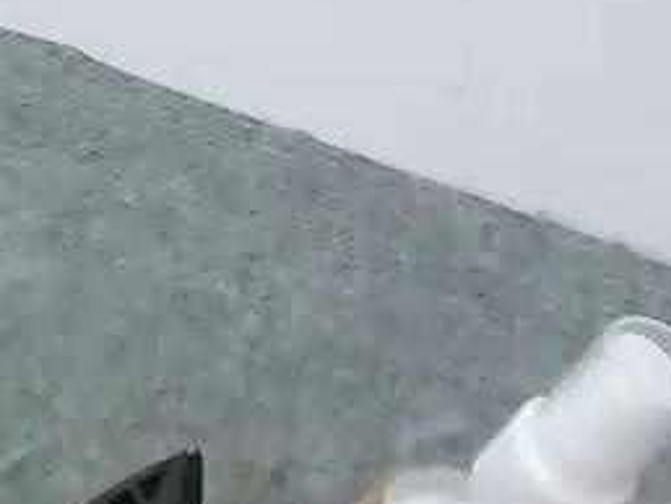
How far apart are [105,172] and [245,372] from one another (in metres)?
0.106

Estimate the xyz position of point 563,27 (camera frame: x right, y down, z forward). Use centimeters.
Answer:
(7.7, -7.6, 39.8)

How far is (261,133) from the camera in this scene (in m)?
0.445

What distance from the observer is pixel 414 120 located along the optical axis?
446 mm

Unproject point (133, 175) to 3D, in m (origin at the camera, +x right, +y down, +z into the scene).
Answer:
(-0.072, -0.028, 0.420)

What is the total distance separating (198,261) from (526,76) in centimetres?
13.3

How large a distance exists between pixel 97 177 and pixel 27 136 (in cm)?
3.5

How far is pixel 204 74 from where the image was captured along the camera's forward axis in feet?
1.557

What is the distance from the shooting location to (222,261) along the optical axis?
393mm

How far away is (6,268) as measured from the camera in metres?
0.376

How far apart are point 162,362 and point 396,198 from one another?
0.117 m

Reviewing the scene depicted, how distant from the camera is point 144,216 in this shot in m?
0.405

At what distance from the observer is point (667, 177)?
0.417 m

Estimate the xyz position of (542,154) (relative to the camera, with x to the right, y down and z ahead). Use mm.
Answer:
(76, -36, 433)

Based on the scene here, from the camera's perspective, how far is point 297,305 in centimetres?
38.2

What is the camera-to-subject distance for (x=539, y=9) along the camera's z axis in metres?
0.398
